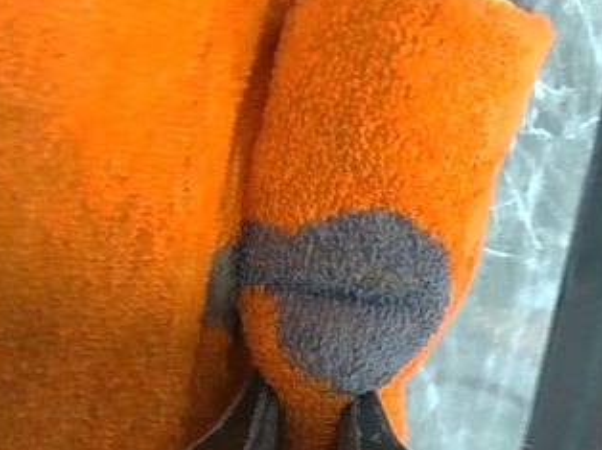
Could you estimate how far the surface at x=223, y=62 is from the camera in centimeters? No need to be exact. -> about 12 centimetres
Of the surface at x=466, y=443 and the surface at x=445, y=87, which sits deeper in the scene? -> the surface at x=466, y=443
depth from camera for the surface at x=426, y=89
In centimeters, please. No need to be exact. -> about 11 centimetres
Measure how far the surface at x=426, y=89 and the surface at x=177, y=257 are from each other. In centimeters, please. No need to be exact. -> about 5 centimetres
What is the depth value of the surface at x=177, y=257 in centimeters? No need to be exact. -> about 12 centimetres
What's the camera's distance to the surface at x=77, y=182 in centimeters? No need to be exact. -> about 11 centimetres
